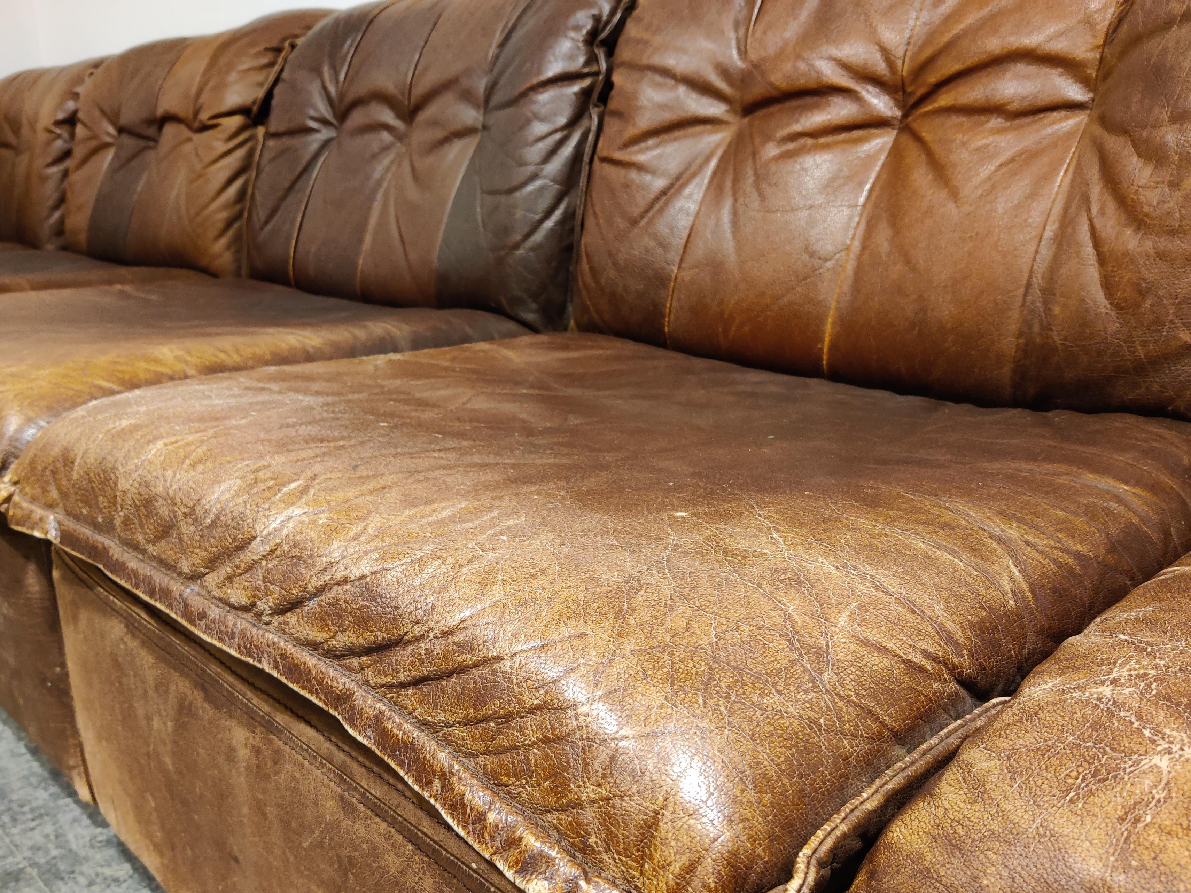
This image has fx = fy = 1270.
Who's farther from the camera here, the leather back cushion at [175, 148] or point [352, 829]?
The leather back cushion at [175, 148], I'd say.
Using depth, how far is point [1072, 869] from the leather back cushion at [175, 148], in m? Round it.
That's roughly 2.33 metres.
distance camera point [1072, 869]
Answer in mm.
820 millimetres or so.
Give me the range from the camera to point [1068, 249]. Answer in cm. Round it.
It's about 135 centimetres away.
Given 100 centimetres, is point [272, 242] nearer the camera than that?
no
